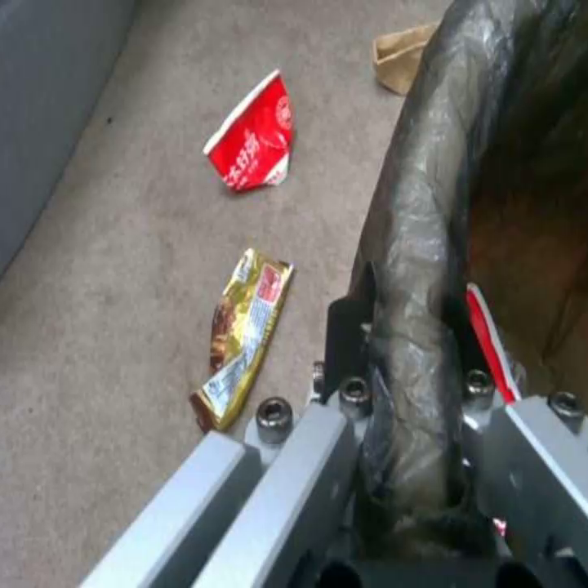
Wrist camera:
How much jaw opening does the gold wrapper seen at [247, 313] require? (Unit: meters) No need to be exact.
0.06m

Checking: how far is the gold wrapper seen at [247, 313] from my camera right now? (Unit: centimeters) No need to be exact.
49cm

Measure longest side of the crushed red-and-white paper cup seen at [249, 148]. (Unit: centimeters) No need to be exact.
15cm

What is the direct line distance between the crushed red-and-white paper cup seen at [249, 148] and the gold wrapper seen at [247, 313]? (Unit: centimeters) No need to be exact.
22cm

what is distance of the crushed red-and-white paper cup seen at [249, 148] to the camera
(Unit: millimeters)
605mm

